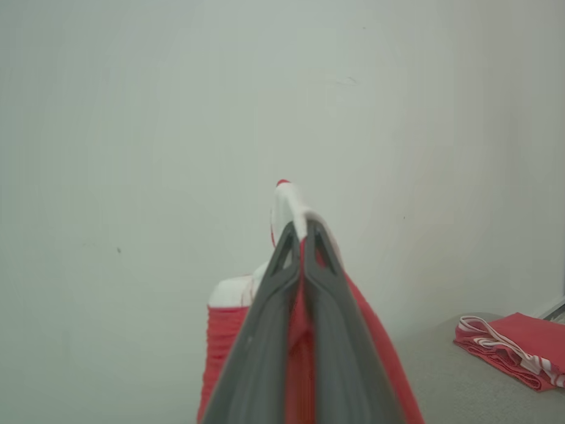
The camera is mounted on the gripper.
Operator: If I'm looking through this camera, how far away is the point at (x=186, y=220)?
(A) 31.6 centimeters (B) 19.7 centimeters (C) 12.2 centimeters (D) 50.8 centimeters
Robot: D
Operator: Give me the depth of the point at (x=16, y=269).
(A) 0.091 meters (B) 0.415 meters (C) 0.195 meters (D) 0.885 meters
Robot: B
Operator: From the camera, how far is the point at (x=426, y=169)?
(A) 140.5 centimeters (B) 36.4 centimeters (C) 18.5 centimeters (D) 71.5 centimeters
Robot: D
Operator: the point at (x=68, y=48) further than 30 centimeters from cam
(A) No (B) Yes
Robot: B
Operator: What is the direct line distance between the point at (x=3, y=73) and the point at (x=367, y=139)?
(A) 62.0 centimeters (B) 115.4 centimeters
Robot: A
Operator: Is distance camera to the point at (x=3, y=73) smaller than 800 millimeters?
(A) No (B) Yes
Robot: B
